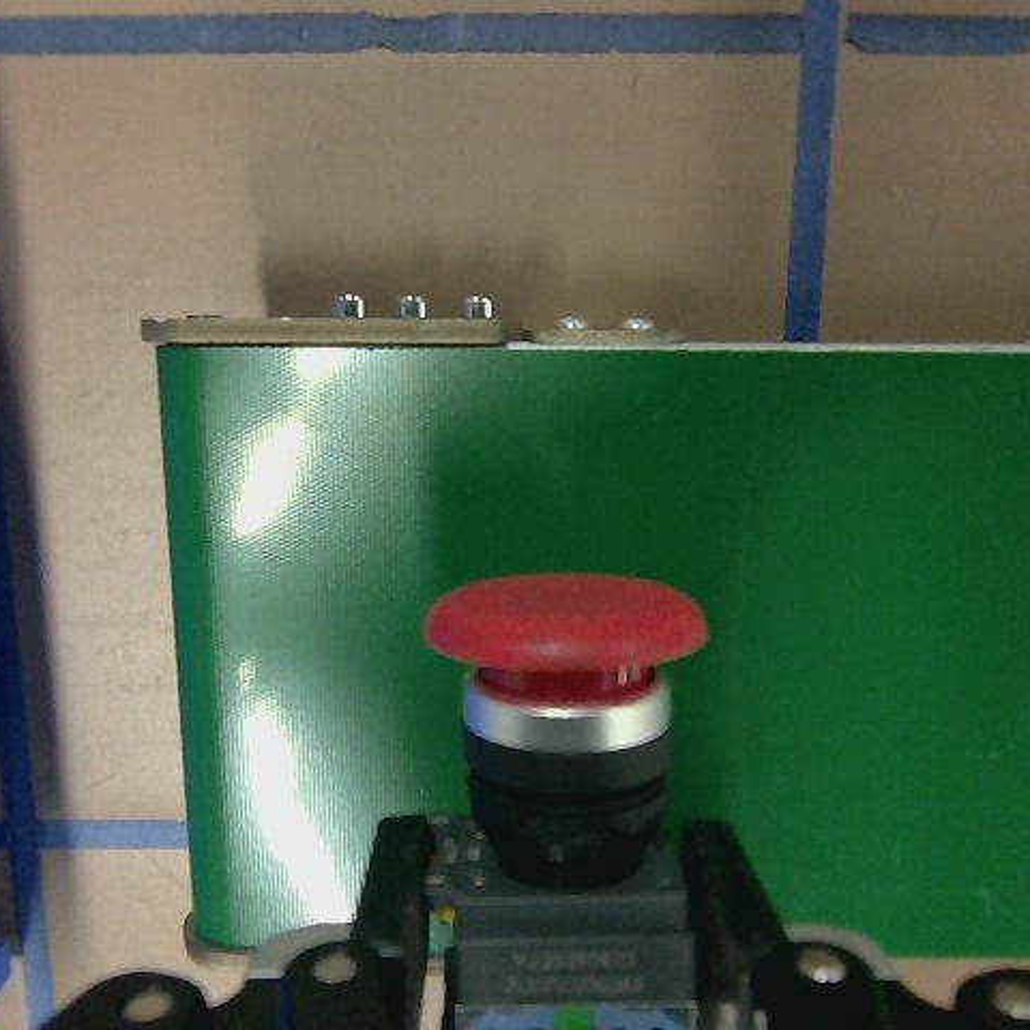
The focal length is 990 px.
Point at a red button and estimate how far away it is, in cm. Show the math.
Pixel: (563, 621)
Endpoints: (425, 629), (702, 616)
Size in pixels = √((702 - 425)² + (629 - 616)²) = 277 px
Actual size ≈ 4.1 cm
Depth = focal length · actual size / size in pixels = 990 · 4.1 / 277 = 14.7 cm
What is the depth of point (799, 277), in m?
0.28
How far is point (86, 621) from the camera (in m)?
0.31
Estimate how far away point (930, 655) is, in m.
0.23
